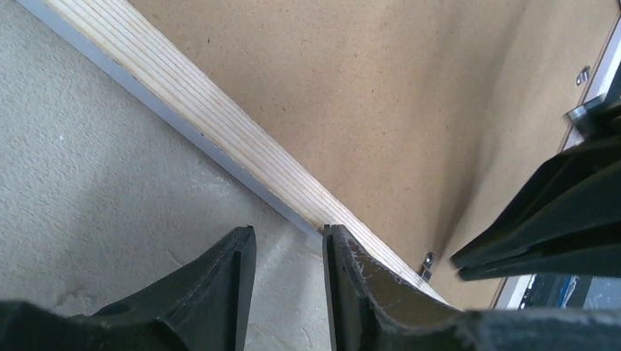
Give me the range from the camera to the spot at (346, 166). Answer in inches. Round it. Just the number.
7

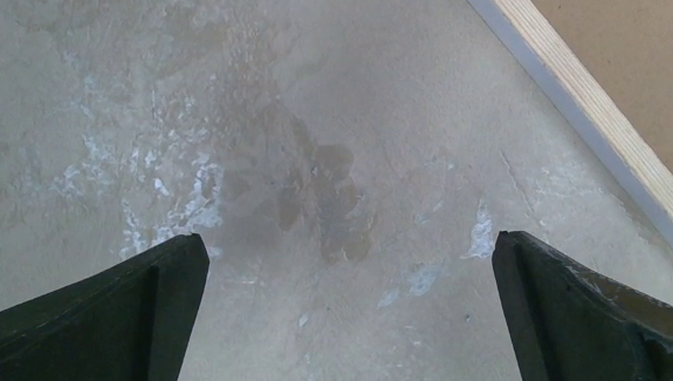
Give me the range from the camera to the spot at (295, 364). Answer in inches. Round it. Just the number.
10

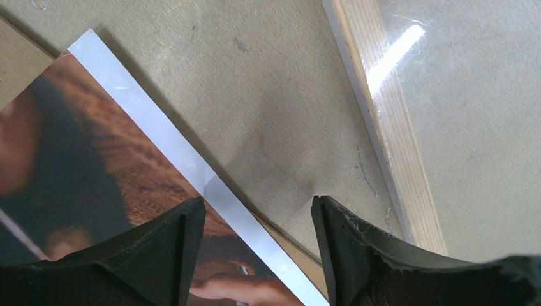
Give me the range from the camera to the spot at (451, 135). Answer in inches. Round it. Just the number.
6

